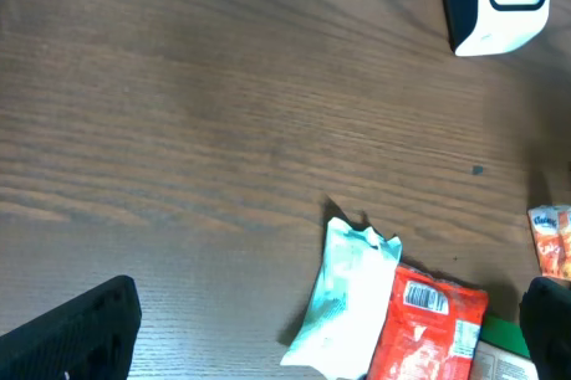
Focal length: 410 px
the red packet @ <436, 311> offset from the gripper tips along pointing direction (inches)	7.6
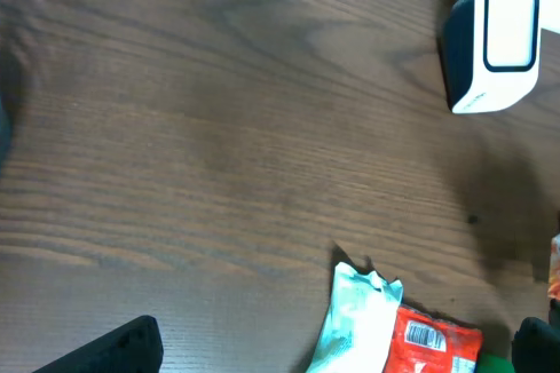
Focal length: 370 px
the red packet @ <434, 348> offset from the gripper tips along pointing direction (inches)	7.6
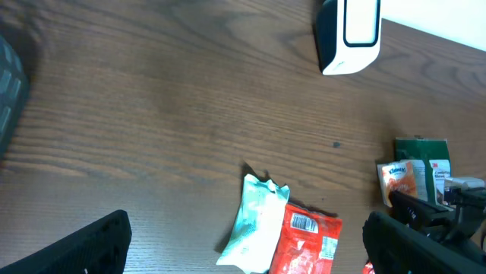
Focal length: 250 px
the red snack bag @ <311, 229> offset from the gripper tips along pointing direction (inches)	7.8
